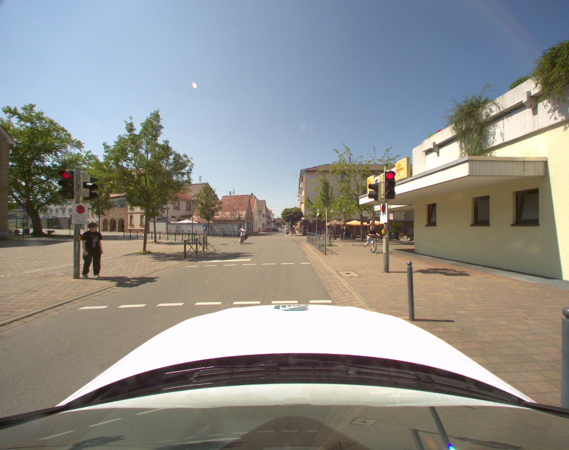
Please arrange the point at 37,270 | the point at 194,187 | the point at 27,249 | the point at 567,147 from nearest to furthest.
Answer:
the point at 567,147
the point at 37,270
the point at 27,249
the point at 194,187

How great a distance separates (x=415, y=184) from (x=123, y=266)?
11.3 metres

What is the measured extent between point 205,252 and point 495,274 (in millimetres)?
13035

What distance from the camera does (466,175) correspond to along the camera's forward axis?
18.2 feet

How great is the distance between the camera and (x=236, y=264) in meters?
8.35

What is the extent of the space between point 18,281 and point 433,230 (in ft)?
47.6

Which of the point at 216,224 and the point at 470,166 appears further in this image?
the point at 216,224

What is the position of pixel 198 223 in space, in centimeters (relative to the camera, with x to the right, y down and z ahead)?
(-1498, -2, 3548)

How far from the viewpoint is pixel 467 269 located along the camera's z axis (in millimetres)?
6483

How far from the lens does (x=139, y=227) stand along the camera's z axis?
41.2 m

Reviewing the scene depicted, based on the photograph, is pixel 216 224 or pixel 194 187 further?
pixel 194 187

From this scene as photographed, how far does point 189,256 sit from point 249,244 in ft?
28.0

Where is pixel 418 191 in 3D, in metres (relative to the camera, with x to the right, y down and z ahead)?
(5.16, -1.26, 8.47)

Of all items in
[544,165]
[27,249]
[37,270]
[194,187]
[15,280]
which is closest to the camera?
[544,165]

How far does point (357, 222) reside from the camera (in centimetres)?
3364

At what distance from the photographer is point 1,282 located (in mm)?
5885

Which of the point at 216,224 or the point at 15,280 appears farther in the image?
the point at 216,224

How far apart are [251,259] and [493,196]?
909 centimetres

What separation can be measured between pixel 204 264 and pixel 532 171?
35.2 feet

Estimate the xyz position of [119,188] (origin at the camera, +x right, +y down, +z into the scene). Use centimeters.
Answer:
(-916, -189, 1152)

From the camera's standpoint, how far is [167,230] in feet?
122

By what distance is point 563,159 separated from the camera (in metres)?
5.22

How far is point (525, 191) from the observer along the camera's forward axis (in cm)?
623
